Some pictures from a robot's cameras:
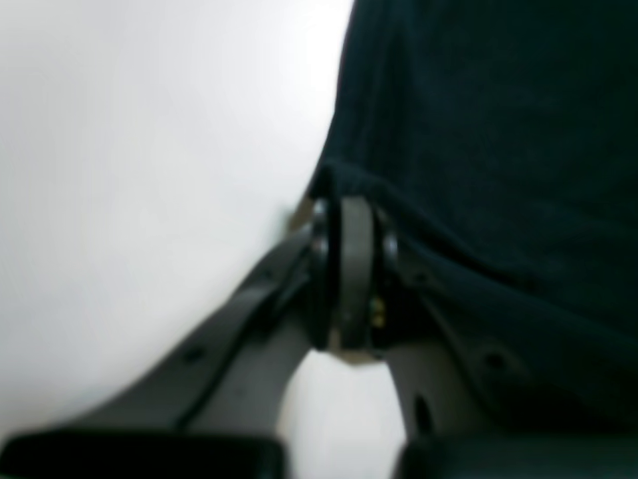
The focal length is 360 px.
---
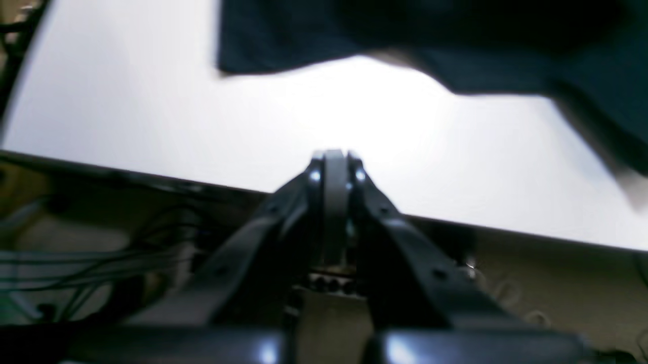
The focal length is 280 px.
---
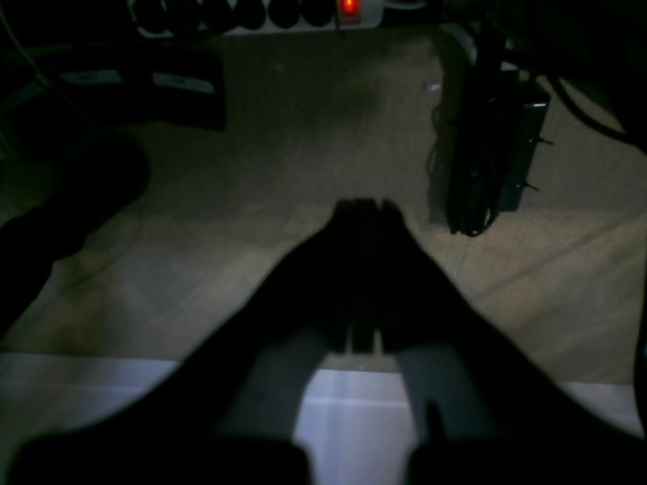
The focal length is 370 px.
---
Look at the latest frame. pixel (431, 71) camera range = 22 in.
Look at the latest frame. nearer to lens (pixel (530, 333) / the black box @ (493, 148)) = The black box @ (493, 148).
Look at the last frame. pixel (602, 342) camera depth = 35 in.
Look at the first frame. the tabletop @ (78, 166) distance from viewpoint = 6 in.
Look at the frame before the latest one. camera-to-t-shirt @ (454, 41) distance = 8 in.
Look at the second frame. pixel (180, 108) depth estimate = 8 in.
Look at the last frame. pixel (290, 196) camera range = 29 in.
